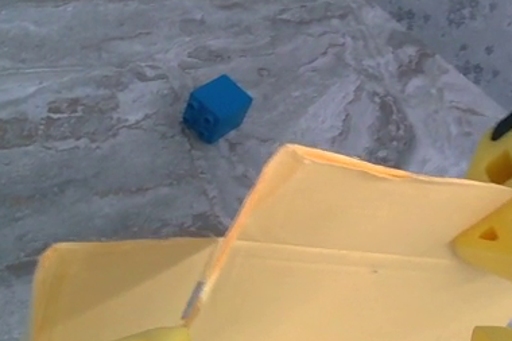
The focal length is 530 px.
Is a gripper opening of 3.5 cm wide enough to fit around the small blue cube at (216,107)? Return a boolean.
False
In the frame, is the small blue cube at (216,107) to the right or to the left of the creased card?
Left.
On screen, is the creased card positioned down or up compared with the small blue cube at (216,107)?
Down.
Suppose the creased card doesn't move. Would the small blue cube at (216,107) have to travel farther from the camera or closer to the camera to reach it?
Closer.
